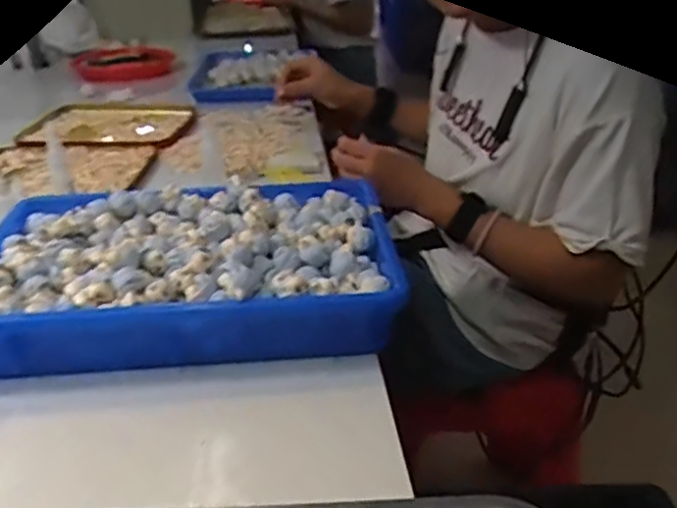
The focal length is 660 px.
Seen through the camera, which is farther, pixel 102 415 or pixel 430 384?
pixel 430 384

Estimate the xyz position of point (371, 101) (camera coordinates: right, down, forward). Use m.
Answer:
(0.051, -0.235, 1.023)

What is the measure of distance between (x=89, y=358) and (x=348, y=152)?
1.342ft

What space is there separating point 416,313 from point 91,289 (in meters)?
0.469

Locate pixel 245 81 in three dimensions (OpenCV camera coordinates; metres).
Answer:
(-0.176, -0.326, 1.257)

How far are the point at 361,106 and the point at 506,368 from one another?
45.1cm

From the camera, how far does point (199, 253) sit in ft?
1.761

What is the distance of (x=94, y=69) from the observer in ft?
4.158

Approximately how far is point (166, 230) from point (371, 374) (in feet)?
0.821

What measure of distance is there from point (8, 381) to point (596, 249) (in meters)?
0.579

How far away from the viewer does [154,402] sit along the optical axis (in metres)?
0.505

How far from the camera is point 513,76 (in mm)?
720

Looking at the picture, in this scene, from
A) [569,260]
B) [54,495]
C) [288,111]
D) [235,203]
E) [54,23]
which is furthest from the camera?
[54,23]

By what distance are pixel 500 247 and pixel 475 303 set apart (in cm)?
11.1

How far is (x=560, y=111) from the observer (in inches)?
26.05

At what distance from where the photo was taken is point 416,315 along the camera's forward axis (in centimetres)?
88.1

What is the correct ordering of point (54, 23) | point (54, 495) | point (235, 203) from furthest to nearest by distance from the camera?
1. point (54, 23)
2. point (235, 203)
3. point (54, 495)

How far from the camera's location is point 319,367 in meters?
0.527

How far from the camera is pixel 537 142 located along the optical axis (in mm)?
680

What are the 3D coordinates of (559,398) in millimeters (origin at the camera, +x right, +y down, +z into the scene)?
(302, 197, 904)

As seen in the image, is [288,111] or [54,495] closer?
[54,495]

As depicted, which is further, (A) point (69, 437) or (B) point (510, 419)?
(B) point (510, 419)

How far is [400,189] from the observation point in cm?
80.9
